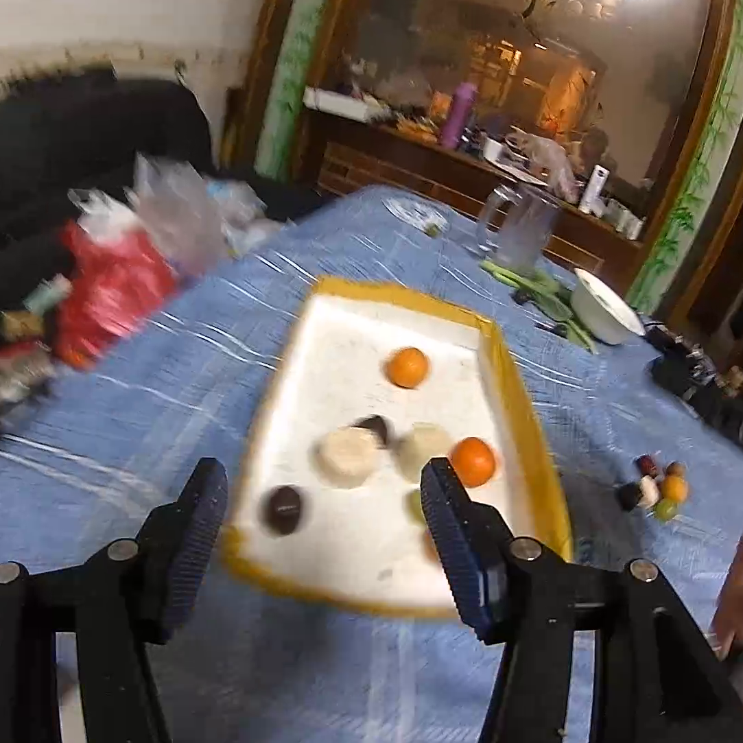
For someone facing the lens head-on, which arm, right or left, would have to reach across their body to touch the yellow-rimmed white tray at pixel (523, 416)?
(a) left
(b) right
b
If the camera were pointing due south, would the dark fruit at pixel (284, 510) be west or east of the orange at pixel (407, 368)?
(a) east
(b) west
a
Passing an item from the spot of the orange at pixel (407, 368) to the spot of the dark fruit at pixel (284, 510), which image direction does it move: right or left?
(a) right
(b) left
b
